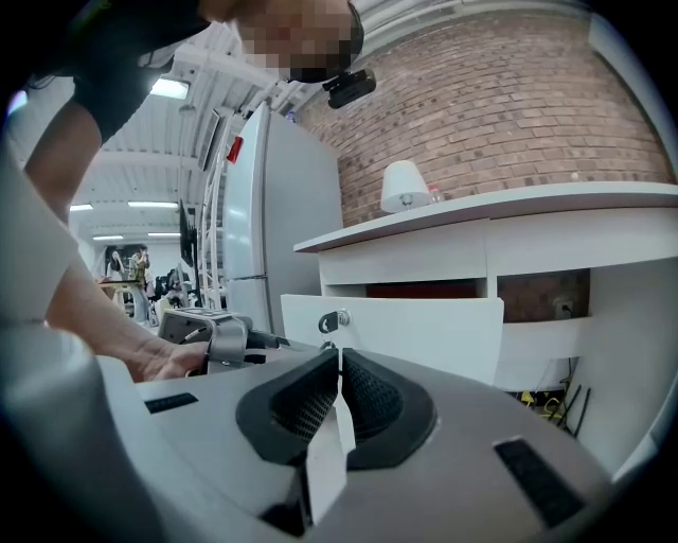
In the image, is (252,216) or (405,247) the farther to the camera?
(252,216)

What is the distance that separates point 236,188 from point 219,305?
2.272 feet

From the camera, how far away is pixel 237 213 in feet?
1.956

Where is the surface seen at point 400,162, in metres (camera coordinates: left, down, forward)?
(-0.244, -0.424, 0.548)

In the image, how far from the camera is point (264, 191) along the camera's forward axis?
537 mm

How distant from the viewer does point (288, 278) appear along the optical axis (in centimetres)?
60.7

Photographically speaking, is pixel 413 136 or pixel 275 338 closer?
pixel 275 338

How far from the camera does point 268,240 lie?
548mm

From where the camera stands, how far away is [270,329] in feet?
1.735

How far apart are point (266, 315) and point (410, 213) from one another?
0.543 meters

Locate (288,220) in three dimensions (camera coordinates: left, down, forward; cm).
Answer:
(21.0, -20.0, 62.2)

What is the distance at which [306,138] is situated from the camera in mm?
721

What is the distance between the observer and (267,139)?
53.9 cm

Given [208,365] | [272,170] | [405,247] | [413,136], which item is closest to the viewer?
[208,365]

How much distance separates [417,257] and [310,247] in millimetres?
194

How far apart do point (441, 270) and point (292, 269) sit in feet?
1.756

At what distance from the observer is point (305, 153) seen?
713 mm

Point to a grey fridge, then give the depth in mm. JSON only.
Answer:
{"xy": [275, 224], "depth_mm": 574}
